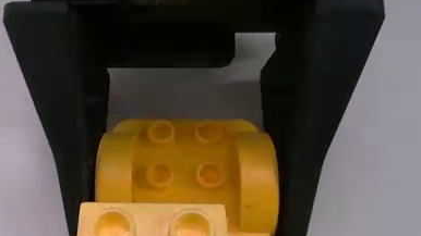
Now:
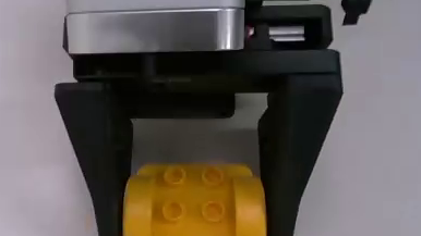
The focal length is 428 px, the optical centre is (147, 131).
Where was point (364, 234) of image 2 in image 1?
[363, 188]
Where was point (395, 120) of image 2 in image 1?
[392, 58]
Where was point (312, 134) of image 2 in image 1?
moved
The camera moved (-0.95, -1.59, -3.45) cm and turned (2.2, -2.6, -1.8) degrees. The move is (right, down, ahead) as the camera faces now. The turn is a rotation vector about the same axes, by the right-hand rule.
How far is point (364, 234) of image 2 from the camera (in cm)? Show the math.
Same point in image 1: (363, 188)
Lens distortion: small
Without the rotation = (363, 188) rotated by (-2.2, 2.6, 1.8) degrees = (387, 214)
Disparity in x = 387 − 364 = 23 px
Pixels from centre = 387 − 147 = 240 px
Depth = (focal length × move right − pixels from centre × move ahead) / disparity = (428 × (-0.95) − 240 × (-3.45)) / 23 = (-406.6 − (-828)) / 23 = 421.4 / 23 = 18.3 cm
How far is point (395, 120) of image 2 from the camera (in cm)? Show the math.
Same point in image 1: (392, 58)
Lens distortion: small
Without the rotation = (392, 58) rotated by (-2.2, 2.6, 1.8) degrees = (419, 81)
Disparity in y = 81 − 120 = -39 px
Pixels from centre = 81 − 131 = -50 px
Depth = (focal length × move down − pixels from centre × move ahead) / disparity = (428 × (-1.59) − (-50) × (-3.45)) / (-39) = (-680.52 − 172.5) / (-39) = -853.02 / (-39) = 21.9 cm
